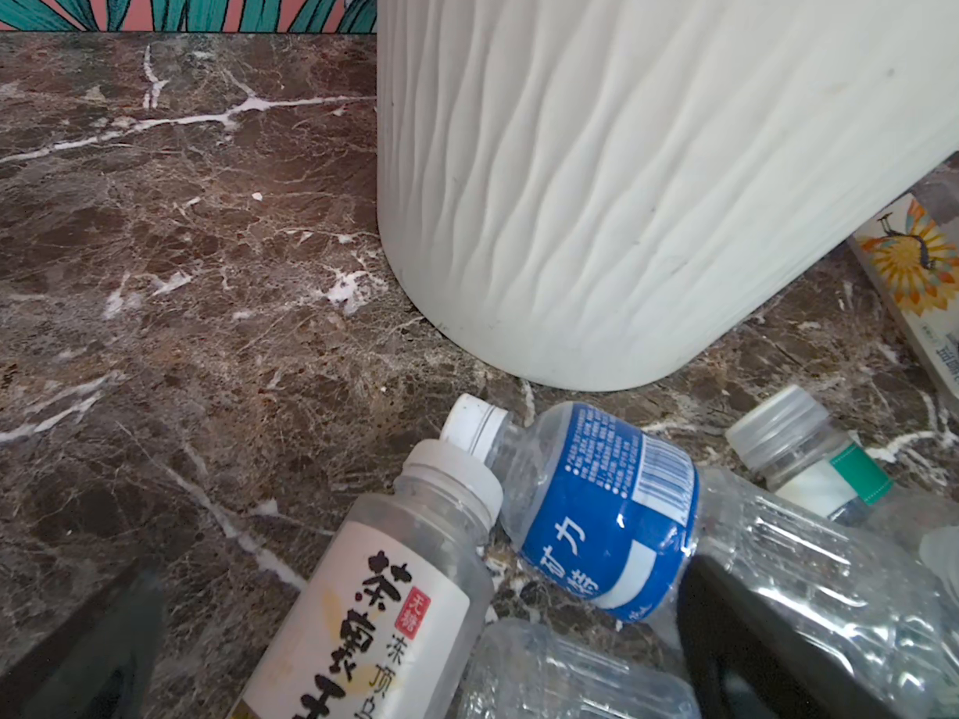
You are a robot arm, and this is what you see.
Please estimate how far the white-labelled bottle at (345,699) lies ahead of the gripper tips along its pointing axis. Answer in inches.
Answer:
Around 0.7 in to go.
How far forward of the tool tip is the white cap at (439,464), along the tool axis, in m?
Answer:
About 0.085 m.
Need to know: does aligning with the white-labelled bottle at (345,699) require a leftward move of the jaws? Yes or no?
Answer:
Yes.
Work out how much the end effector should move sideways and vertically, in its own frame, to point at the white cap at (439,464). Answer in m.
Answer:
The gripper should go 0.010 m right and 0.056 m down.
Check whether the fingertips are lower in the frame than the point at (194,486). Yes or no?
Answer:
Yes.
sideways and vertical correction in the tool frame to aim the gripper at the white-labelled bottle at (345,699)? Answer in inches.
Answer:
Move 0.7 in left and 2.8 in down.
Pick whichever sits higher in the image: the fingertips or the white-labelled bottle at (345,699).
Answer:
The fingertips are higher in the image.
